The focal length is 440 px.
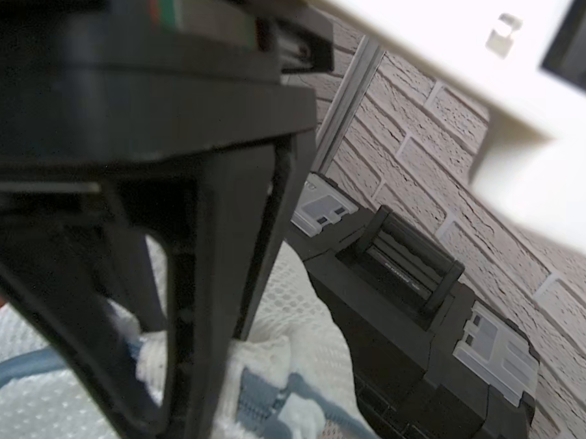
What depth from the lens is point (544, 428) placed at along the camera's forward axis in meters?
0.531

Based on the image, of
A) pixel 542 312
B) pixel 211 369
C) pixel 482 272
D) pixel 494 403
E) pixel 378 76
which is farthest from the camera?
pixel 378 76

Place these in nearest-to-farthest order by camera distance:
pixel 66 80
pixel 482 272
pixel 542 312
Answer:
pixel 66 80, pixel 542 312, pixel 482 272

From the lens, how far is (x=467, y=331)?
18.69 inches

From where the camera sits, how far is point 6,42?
0.197ft

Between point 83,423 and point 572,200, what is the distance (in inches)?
4.85

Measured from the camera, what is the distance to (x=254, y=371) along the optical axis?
109 mm

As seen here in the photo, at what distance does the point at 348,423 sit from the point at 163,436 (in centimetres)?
4.4

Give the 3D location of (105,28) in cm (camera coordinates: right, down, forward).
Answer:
(-2.1, -2.1, 5.8)

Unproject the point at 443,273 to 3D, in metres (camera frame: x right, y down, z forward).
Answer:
(0.178, 0.060, 0.492)

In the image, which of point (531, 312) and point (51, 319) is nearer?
point (51, 319)

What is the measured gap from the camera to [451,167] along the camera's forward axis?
2.230 ft

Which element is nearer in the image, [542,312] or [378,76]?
[542,312]

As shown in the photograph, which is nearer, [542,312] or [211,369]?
[211,369]

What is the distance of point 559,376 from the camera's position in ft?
1.704

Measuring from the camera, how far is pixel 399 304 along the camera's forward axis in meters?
0.471

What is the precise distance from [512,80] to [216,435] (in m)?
0.098

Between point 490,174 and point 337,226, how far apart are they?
46.4 cm

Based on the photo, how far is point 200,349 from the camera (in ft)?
0.308

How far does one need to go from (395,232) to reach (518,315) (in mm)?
232

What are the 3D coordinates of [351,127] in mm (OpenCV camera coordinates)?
(124, -173, 883)

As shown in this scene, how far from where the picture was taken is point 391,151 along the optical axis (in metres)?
0.789
